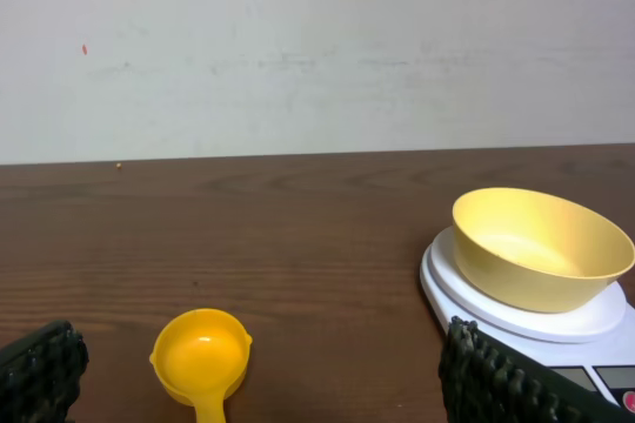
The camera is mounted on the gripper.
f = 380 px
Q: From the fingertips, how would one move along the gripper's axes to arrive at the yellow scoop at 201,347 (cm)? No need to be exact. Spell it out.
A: Five centimetres to the left, then fourteen centimetres down, then fourteen centimetres forward
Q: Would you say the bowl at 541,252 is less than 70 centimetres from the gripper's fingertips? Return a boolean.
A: True
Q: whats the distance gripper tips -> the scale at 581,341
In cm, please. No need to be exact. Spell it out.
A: Twenty-eight centimetres
